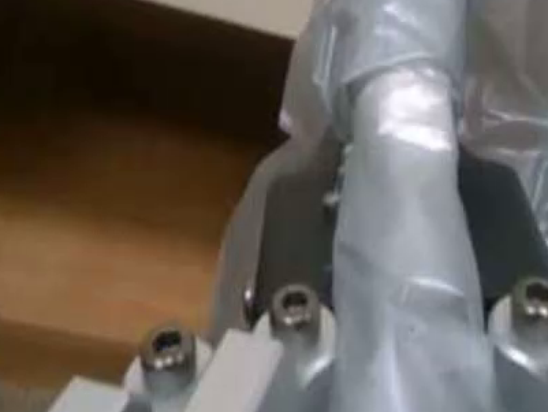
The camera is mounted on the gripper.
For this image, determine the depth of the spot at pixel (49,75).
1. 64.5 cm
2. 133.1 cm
1.
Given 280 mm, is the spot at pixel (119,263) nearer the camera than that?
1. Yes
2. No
2.
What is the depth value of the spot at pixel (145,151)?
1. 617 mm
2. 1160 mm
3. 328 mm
1.
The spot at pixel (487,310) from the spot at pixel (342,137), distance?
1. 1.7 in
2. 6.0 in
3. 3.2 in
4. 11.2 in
1.
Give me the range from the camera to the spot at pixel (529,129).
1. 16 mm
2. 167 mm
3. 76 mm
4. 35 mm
2.
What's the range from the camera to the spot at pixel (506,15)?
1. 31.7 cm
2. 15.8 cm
2.
